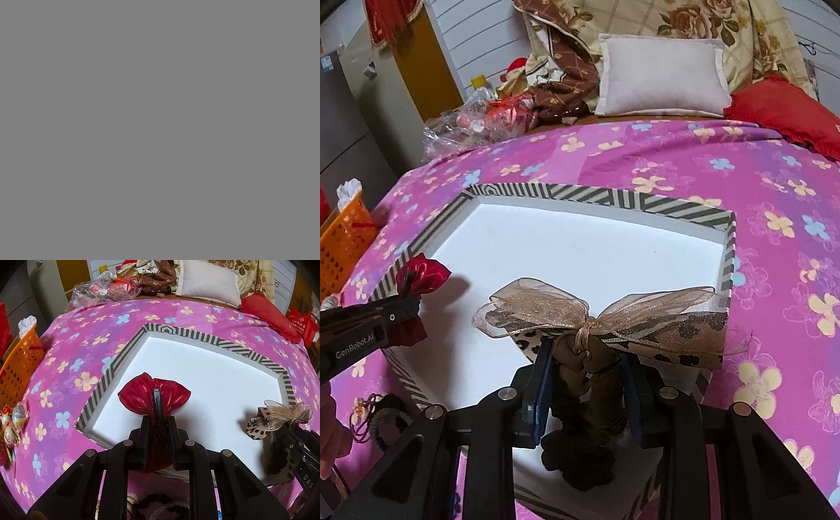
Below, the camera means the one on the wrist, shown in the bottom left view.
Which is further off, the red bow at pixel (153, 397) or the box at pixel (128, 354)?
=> box
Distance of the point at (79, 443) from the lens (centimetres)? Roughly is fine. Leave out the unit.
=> 14
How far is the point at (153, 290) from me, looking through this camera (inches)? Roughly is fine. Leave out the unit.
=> 20
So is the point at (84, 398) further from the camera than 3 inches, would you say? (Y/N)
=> Y
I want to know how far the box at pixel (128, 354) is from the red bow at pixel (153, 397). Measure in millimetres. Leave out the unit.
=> 111
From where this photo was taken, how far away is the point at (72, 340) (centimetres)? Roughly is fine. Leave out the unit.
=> 28
